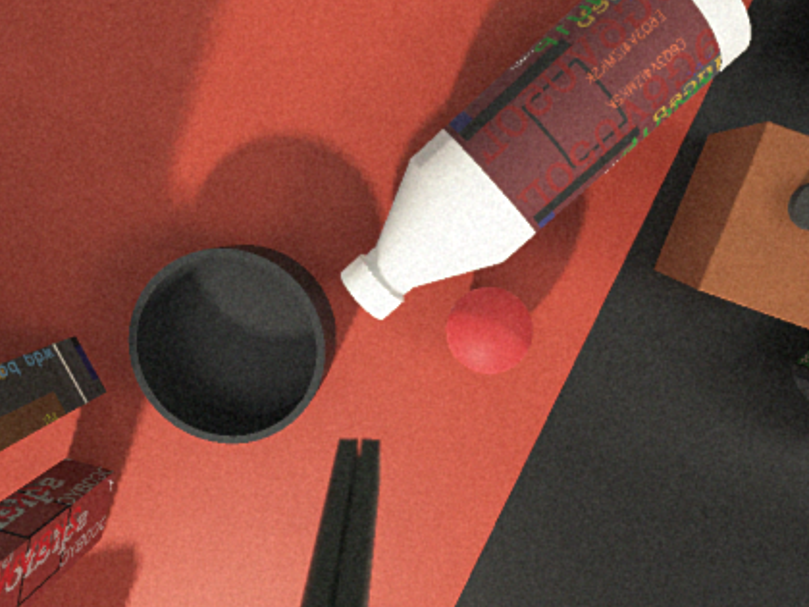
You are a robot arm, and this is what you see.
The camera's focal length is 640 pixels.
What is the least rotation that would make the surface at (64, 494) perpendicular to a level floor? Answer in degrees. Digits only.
0

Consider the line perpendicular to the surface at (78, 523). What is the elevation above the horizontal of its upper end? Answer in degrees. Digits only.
0

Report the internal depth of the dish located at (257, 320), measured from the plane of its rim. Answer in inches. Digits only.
1

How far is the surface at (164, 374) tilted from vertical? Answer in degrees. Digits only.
3

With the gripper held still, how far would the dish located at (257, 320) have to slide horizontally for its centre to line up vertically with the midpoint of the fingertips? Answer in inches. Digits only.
4

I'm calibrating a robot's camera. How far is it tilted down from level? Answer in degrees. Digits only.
78

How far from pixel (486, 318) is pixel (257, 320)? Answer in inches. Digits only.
5

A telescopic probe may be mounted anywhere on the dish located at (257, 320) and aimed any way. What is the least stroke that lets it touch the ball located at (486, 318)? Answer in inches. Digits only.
2

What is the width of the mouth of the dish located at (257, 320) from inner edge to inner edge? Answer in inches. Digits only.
4

